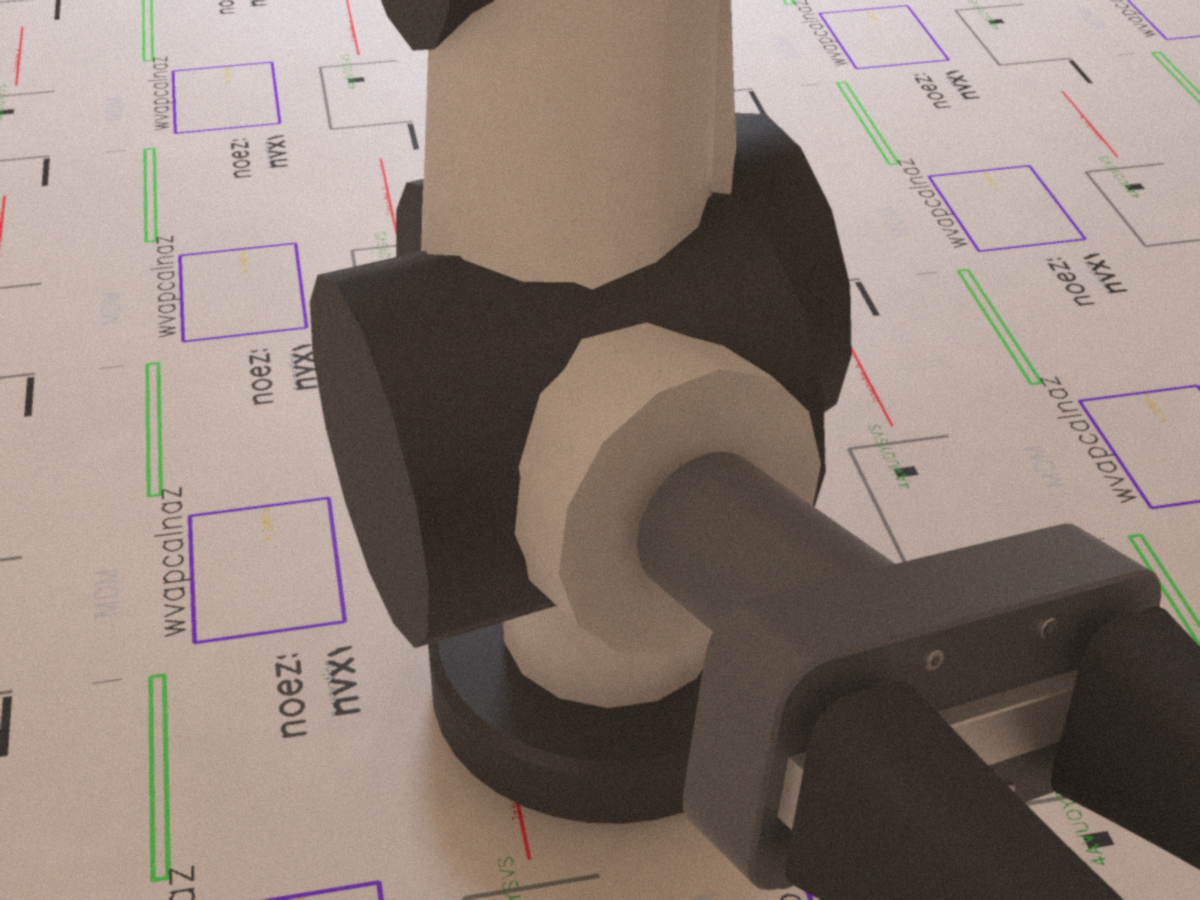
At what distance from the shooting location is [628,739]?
0.634 meters

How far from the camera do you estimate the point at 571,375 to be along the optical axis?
1.485 feet

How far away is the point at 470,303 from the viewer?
460 mm

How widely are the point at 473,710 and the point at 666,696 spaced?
0.072m

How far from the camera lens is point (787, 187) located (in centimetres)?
54.7

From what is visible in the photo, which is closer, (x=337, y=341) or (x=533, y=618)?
(x=337, y=341)

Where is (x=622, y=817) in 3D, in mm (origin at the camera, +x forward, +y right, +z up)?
(641, 8, -136)

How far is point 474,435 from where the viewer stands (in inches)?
17.61

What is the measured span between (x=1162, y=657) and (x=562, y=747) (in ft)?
0.972

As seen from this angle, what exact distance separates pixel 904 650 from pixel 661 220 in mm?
165

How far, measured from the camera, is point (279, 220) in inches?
37.97

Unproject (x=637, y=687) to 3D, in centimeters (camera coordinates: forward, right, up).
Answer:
(64.2, 1.4, -8.8)

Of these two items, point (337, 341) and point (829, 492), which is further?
point (829, 492)

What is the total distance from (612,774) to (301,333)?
35.0 centimetres

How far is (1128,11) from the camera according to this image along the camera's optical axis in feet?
3.839

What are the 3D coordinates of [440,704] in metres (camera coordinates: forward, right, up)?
(0.663, -0.061, -0.097)

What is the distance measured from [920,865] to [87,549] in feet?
1.708

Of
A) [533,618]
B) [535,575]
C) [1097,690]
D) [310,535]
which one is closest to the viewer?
[1097,690]

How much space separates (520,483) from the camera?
17.77 inches

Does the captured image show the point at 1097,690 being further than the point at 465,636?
No

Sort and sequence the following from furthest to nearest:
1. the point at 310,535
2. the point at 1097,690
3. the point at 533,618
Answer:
the point at 310,535 → the point at 533,618 → the point at 1097,690

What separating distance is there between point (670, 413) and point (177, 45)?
2.580 feet

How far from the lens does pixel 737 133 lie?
22.13 inches
